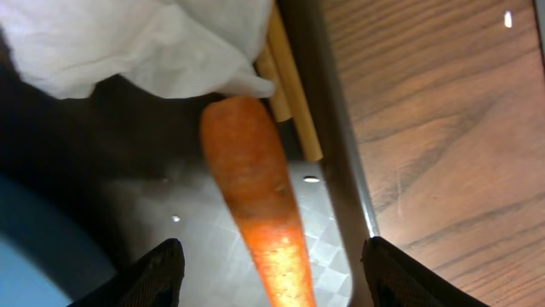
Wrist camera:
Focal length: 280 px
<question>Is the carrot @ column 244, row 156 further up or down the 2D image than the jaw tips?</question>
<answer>In the 2D image, the carrot @ column 244, row 156 appears further up.</answer>
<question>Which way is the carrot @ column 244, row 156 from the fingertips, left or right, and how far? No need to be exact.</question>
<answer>1 centimeter to the left.</answer>
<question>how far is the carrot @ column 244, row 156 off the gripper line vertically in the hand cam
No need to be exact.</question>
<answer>The carrot @ column 244, row 156 is 3 centimeters up.</answer>
